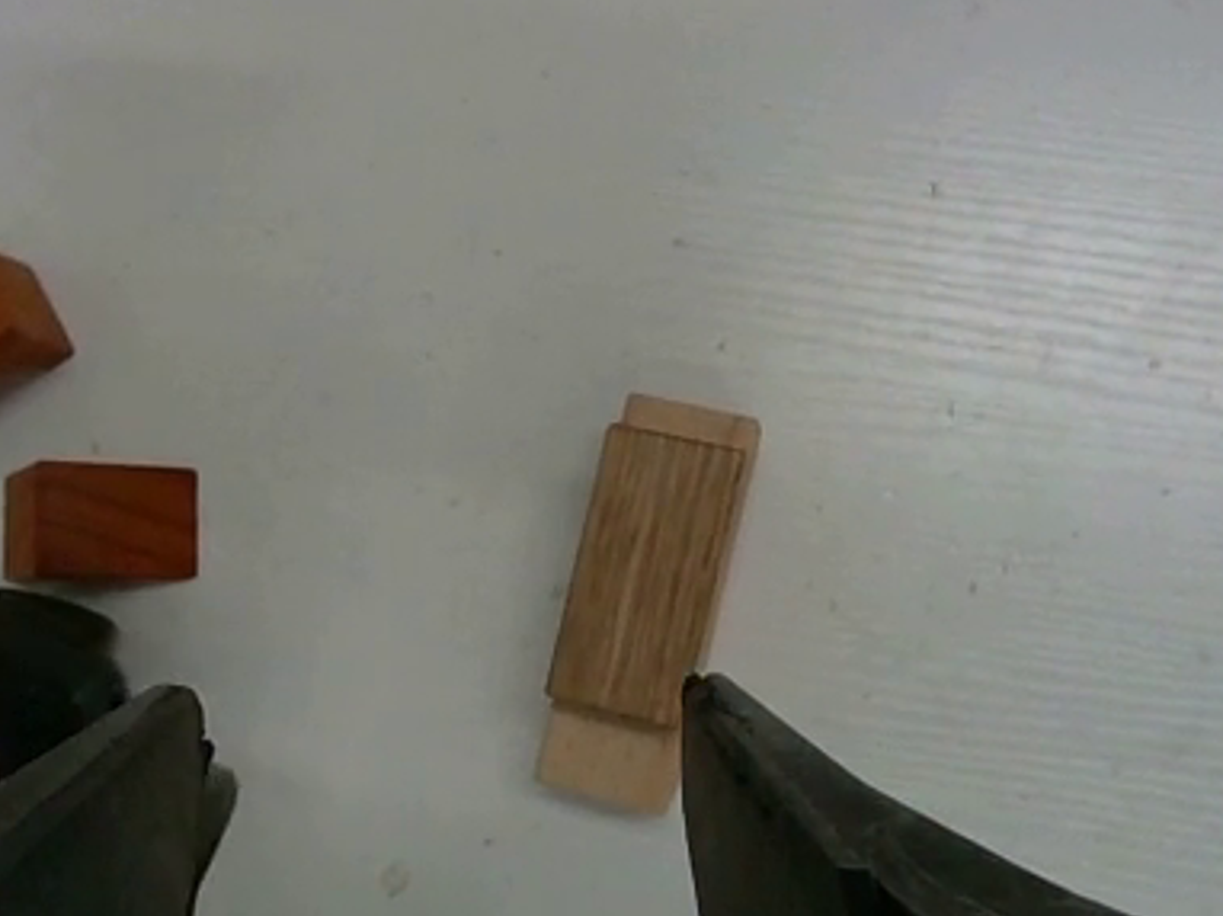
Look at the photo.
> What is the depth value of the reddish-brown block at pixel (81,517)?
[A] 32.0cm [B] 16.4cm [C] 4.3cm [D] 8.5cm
A
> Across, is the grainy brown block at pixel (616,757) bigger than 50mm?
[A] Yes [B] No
B
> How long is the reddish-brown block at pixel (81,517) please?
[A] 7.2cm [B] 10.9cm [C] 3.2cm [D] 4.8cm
D
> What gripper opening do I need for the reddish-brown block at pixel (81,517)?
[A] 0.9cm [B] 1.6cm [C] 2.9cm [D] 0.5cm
C
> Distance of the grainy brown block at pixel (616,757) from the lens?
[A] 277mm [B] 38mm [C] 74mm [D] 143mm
A
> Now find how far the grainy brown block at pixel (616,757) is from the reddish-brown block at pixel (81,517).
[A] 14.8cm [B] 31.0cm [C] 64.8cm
A
